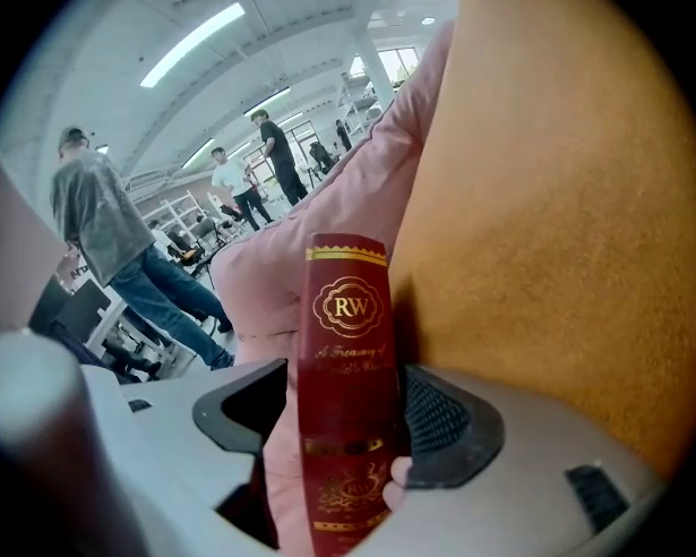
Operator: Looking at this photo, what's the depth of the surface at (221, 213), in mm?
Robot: 4434
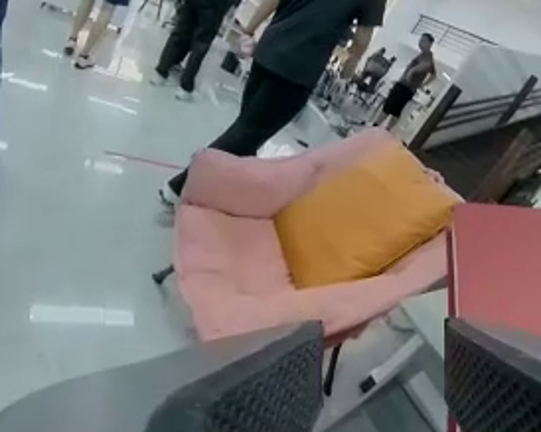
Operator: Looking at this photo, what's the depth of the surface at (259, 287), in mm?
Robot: 863
